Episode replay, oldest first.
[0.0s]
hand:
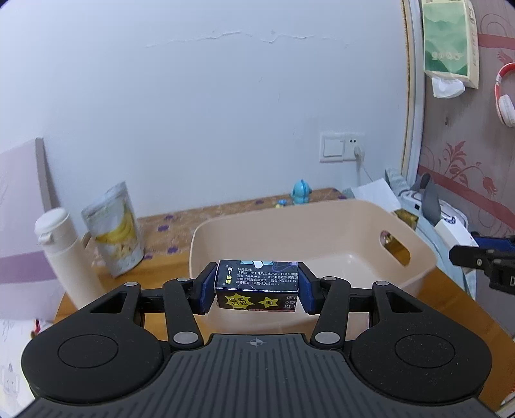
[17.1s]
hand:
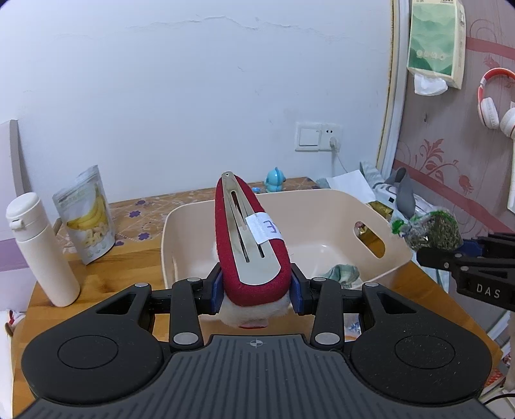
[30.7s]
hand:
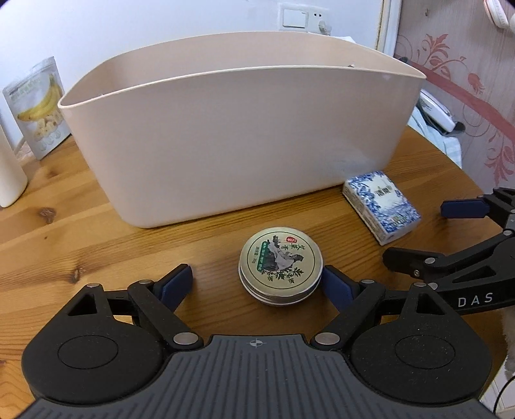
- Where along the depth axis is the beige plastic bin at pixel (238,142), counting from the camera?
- 134 mm
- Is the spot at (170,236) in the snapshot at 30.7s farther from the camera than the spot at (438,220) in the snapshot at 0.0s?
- no
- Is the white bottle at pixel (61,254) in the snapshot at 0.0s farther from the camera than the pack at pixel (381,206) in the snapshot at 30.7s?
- yes
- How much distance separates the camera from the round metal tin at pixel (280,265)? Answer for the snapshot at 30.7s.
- 137 mm
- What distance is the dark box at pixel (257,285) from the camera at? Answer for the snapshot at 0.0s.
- 127 mm
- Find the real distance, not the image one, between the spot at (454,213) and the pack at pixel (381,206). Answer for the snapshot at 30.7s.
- 94 mm
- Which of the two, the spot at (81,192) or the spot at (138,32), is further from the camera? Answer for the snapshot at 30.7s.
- the spot at (138,32)
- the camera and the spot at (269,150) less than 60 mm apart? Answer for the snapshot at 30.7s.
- no
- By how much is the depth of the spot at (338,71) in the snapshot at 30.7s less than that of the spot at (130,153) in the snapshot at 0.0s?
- 424 mm
